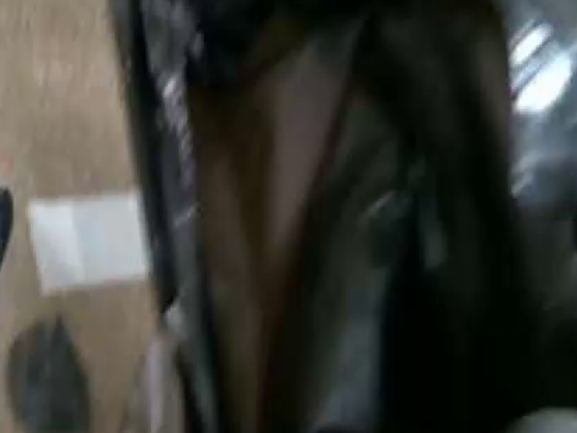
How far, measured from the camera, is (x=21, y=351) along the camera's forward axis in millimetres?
410

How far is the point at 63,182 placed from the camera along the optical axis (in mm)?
468

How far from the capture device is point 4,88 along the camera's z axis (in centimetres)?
47.1

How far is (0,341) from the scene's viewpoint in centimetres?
40.5

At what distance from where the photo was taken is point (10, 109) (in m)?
0.468
